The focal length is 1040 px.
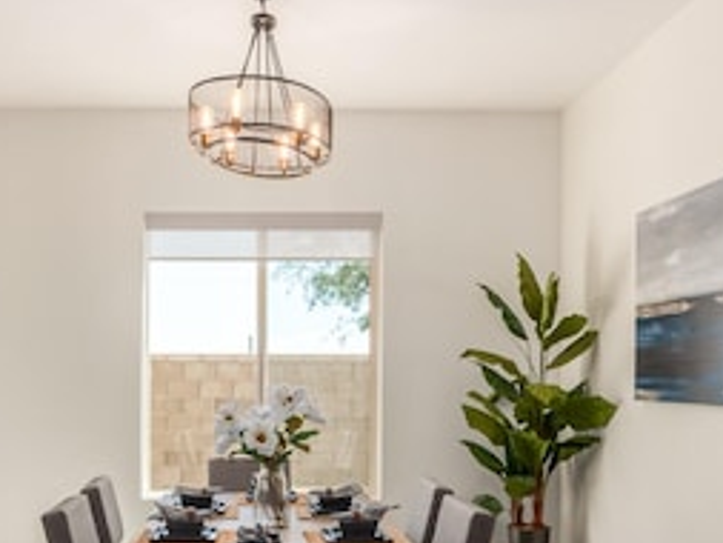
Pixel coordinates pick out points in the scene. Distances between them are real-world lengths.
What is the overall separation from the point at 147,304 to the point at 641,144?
292 cm

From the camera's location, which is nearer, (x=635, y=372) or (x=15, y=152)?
(x=635, y=372)

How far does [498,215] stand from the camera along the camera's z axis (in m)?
6.26

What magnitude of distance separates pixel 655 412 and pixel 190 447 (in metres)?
2.71

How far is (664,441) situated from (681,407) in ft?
0.81

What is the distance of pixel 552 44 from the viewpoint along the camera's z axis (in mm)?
5030

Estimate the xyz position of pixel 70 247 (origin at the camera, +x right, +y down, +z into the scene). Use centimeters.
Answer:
(-172, -14, 600)

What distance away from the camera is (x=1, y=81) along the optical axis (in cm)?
543

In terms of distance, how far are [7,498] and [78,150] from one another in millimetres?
2086

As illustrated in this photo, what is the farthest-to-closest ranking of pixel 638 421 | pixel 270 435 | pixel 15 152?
pixel 15 152 → pixel 638 421 → pixel 270 435

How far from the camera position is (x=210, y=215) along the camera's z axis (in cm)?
615

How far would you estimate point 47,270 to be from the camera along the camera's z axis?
597 centimetres

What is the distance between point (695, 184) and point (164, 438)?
3334 millimetres

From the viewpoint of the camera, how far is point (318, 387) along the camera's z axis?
20.5 feet

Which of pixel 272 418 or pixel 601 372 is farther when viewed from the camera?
pixel 601 372

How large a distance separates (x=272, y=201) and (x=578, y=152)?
5.73ft

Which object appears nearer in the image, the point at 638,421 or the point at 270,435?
the point at 270,435

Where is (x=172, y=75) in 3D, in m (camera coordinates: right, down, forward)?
(-0.98, -1.01, 5.38)

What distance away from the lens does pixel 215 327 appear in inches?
245

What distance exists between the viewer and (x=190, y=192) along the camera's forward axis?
6.11 m

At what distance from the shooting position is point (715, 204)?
4058mm

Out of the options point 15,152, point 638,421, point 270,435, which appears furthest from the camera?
point 15,152

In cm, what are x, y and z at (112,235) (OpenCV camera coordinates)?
(-147, -21, 603)
